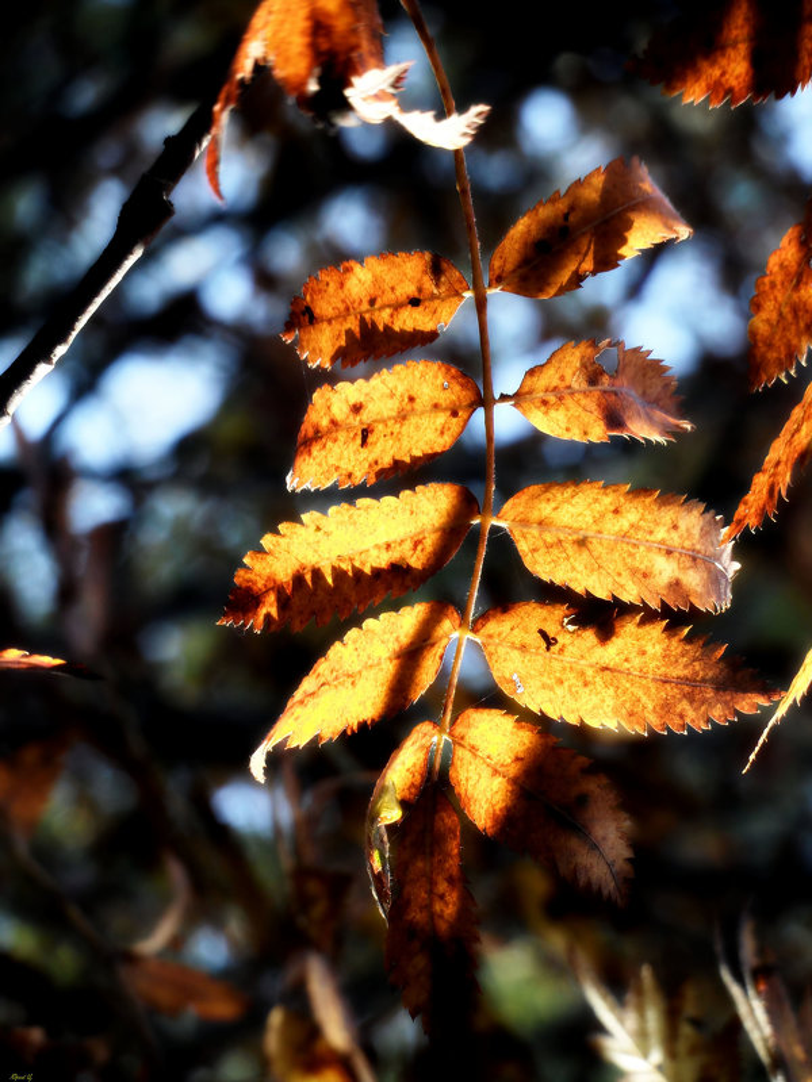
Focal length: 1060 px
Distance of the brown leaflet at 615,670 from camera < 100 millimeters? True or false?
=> false
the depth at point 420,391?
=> about 18.2 centimeters
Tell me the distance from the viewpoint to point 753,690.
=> about 16.3 centimeters
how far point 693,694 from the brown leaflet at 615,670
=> about 1.3 centimeters
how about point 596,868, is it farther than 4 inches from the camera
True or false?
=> true
